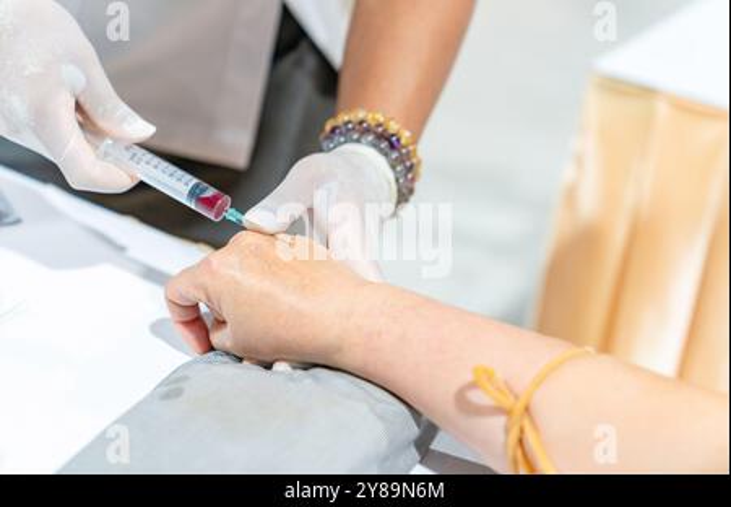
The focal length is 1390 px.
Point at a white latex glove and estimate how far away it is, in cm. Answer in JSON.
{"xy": [333, 202], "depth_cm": 81.2}
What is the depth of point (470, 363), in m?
0.685
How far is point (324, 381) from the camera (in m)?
0.704
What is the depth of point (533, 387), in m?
0.663
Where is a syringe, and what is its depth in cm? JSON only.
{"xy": [171, 181], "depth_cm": 77.7}
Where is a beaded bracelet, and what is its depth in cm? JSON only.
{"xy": [380, 142], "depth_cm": 89.1}
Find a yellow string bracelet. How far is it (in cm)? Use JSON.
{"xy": [520, 415], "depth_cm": 66.0}
